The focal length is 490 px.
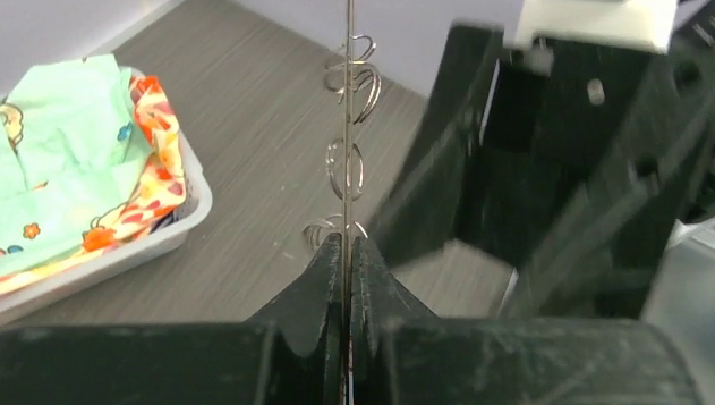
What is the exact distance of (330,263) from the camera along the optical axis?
0.115 metres

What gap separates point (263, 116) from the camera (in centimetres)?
74.8

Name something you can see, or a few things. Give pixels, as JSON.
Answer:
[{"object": "strap", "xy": [349, 47]}]

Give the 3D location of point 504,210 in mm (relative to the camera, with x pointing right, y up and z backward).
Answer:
(65, -3, -215)

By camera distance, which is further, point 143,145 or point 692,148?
point 143,145

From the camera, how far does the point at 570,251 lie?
0.150 m

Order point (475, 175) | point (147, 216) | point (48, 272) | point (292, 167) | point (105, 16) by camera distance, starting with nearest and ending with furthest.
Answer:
point (475, 175) → point (48, 272) → point (147, 216) → point (292, 167) → point (105, 16)

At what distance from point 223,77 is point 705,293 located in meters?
0.792

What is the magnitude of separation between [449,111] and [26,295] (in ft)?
1.445

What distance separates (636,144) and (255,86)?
0.691 metres

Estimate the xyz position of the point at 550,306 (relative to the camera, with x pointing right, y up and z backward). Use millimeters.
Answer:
(57, -31, -146)

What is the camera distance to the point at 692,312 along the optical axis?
685 mm

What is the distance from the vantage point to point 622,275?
159 mm

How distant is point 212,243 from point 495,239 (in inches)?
18.61

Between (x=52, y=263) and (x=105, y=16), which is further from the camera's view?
(x=105, y=16)

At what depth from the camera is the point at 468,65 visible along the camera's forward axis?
0.201 metres

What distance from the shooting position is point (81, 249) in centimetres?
50.0

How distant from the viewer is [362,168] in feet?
2.383
